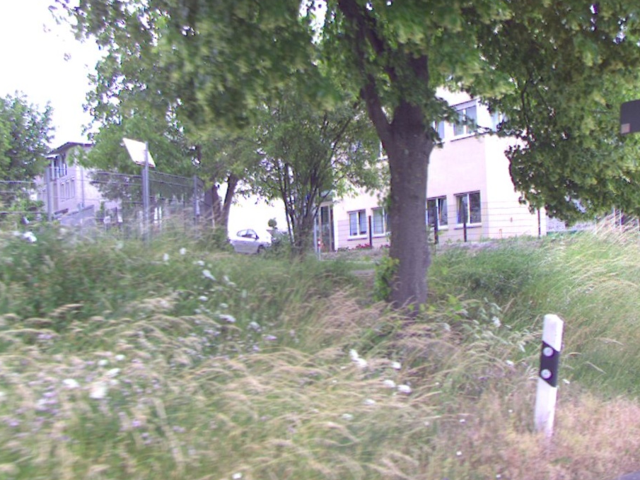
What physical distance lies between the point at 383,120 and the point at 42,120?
46.8 m

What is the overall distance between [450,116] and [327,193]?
549 inches

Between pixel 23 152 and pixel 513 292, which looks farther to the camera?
pixel 23 152

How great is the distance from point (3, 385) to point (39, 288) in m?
1.72

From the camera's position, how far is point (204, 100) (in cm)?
501

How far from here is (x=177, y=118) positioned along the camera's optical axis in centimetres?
634

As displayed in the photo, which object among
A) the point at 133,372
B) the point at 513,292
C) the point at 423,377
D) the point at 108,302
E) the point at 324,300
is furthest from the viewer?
the point at 513,292

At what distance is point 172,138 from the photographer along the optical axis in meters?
22.7

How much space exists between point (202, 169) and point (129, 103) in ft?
52.2

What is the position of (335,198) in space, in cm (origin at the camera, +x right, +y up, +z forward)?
(44, 117, 2054)

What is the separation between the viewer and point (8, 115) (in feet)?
160

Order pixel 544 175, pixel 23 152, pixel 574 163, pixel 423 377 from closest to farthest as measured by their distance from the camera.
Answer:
1. pixel 423 377
2. pixel 574 163
3. pixel 544 175
4. pixel 23 152

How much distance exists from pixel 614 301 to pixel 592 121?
3939mm

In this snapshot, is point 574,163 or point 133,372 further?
point 574,163

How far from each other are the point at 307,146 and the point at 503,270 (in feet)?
16.8

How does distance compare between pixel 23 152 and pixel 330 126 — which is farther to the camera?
pixel 23 152

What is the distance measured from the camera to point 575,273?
37.1 ft

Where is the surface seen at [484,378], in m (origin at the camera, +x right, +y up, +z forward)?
(1.59, -1.30, 6.80)

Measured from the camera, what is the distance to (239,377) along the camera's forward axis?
252 inches

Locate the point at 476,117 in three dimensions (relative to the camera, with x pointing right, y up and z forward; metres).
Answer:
(1.48, 1.10, 6.72)

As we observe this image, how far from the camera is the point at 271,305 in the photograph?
332 inches

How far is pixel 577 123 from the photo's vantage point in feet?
26.2

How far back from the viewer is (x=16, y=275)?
6.91 meters
